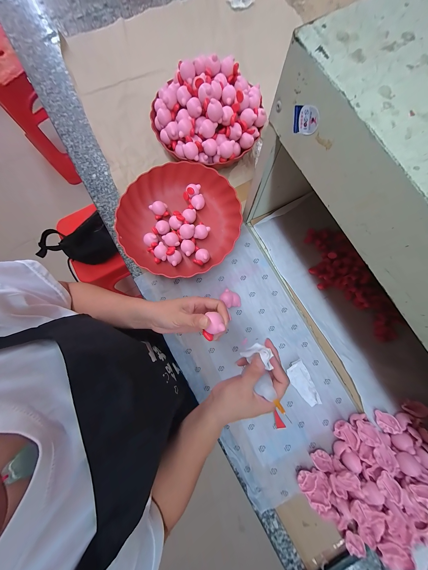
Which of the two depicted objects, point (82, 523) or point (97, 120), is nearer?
point (82, 523)

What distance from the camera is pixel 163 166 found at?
0.391m

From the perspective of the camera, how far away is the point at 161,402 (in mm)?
272

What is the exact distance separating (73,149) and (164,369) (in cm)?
55.9

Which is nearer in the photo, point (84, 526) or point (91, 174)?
point (84, 526)

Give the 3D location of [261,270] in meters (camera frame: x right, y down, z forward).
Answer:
(0.099, -0.030, 0.394)

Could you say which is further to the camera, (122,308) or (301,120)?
(122,308)

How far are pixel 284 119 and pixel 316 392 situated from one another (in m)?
0.413

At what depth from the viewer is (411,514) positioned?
0.955ft

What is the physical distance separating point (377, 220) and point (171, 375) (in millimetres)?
339

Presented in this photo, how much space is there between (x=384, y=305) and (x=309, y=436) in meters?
0.277

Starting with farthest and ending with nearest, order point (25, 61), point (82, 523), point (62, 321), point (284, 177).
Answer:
1. point (25, 61)
2. point (284, 177)
3. point (62, 321)
4. point (82, 523)

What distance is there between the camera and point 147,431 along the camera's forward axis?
23.6 cm

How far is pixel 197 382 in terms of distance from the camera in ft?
1.192

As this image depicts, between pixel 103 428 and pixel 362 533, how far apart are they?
469 mm

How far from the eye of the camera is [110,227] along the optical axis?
0.421 meters

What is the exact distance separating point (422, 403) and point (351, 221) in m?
0.385

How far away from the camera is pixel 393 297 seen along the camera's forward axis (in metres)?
0.168

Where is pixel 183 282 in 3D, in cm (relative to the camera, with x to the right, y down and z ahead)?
(-6.3, -0.6, 38.7)

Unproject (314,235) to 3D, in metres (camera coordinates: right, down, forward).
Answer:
(0.203, -0.100, 0.376)

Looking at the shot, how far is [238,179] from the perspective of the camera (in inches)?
17.18

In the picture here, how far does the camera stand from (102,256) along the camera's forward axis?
0.654 m

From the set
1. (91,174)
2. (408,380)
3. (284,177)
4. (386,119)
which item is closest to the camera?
(386,119)
